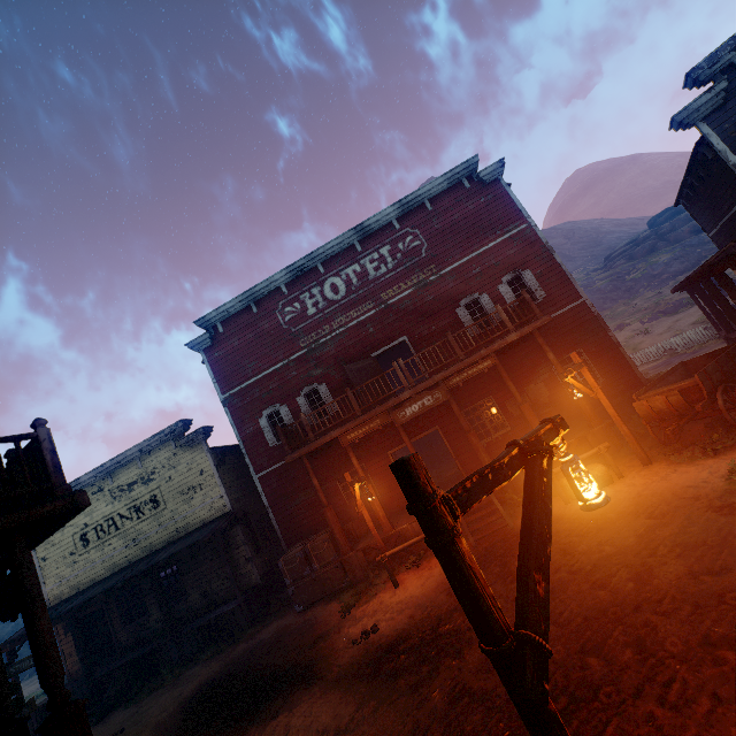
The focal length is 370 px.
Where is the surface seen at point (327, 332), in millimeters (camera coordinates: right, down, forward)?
(-1858, -1596, 16750)

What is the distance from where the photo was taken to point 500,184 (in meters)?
16.4

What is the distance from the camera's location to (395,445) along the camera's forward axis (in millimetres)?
15500

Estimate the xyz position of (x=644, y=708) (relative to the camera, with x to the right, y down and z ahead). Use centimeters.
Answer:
(282, 347, 375)

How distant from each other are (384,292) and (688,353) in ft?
64.7

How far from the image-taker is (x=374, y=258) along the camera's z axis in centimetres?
1689

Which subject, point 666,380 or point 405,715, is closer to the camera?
point 405,715

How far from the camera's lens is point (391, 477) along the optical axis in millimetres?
15328

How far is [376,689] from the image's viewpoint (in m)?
6.32

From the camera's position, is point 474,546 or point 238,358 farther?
point 238,358

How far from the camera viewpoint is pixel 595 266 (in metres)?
61.8

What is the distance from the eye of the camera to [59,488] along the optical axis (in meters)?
4.70

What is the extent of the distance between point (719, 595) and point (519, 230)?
47.5 feet

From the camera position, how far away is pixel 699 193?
14555 mm

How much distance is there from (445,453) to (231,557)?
13.7 meters

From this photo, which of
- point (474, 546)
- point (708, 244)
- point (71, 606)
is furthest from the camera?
point (708, 244)

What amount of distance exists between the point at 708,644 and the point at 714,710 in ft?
2.78

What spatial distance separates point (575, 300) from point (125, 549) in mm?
22501

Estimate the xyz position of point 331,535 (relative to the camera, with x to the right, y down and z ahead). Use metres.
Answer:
(-1.30, 6.02, 13.25)

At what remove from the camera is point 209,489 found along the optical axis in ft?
54.1

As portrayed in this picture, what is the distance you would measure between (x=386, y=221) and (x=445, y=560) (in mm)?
16743

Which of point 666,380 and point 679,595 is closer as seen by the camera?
point 679,595

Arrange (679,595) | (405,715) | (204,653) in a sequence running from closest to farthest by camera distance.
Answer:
(679,595), (405,715), (204,653)
